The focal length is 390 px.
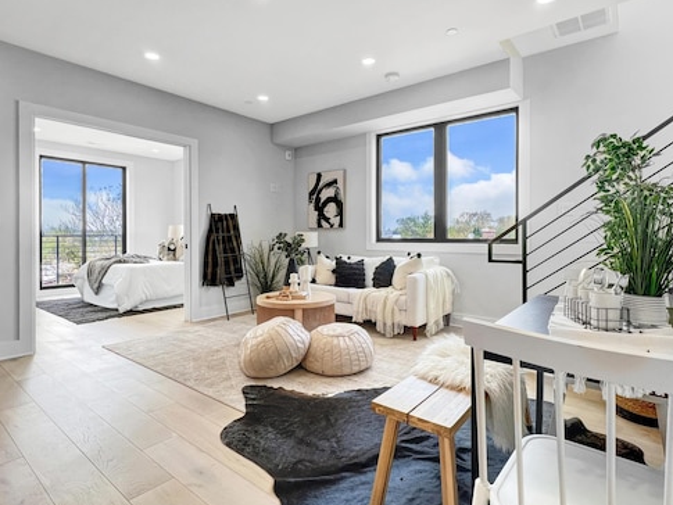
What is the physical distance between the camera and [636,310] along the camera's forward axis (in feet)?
4.22

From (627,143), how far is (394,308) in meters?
2.61

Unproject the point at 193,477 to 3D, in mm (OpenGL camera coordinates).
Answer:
(-610, -964, -1653)

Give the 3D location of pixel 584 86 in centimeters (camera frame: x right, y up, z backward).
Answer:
(220, 147, -352)

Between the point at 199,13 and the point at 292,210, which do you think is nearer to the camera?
the point at 199,13

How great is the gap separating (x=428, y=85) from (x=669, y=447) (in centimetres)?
407

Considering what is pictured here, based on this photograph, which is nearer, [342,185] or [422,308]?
[422,308]

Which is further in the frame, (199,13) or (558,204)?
(558,204)

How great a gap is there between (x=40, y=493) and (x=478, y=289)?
3907 mm

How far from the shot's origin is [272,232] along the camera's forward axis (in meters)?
5.75

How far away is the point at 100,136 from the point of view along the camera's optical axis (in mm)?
6186

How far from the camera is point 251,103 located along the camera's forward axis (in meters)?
4.72

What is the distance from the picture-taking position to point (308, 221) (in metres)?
5.84

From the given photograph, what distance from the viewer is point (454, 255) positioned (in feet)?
14.7

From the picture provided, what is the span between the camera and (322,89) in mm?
4318

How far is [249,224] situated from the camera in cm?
542

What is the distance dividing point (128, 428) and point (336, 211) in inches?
154

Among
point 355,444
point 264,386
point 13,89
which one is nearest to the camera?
point 355,444

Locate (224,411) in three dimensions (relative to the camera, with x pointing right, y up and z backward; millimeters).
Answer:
(-657, -930, -2270)

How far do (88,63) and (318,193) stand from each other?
3.03m

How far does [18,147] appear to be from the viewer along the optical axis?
330cm

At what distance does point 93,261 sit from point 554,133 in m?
5.98

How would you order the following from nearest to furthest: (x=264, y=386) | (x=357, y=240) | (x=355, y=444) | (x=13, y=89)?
(x=355, y=444), (x=264, y=386), (x=13, y=89), (x=357, y=240)
